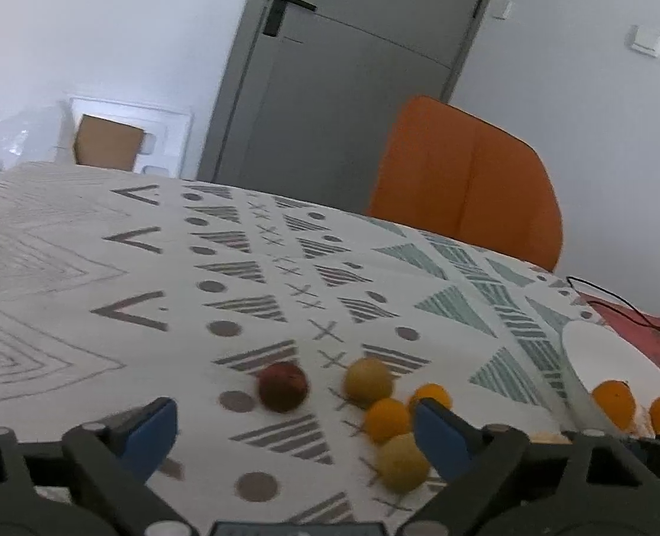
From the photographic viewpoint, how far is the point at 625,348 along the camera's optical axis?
37.5cm

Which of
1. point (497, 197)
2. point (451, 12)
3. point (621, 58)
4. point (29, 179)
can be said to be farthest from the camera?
point (451, 12)

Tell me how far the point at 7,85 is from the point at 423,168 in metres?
1.469

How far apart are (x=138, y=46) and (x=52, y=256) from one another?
138.3 cm

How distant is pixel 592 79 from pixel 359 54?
849 millimetres

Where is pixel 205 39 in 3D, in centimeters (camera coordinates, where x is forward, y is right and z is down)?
(134.6, -41.7, -80.9)

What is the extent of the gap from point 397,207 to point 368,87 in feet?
3.571

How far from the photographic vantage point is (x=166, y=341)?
216 millimetres

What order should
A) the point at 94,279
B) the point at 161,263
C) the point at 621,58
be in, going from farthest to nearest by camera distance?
the point at 621,58
the point at 161,263
the point at 94,279

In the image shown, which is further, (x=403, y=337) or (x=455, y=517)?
(x=403, y=337)

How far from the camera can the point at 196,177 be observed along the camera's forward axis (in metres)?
1.599

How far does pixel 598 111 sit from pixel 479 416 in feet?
3.814

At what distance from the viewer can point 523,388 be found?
300 mm

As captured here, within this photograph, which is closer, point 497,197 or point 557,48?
point 497,197

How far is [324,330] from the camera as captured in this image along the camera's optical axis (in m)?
0.268

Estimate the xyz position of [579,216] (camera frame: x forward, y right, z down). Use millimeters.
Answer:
(1084, 700, -154)

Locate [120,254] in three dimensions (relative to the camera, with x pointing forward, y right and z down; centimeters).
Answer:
(26.9, -13.8, -1.0)

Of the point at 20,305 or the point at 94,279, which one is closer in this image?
the point at 20,305

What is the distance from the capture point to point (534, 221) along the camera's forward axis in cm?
84.9

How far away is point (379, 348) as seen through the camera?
10.88 inches

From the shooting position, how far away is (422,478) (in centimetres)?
18.6

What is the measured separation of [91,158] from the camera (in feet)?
4.519

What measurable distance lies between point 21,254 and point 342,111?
1.540 meters
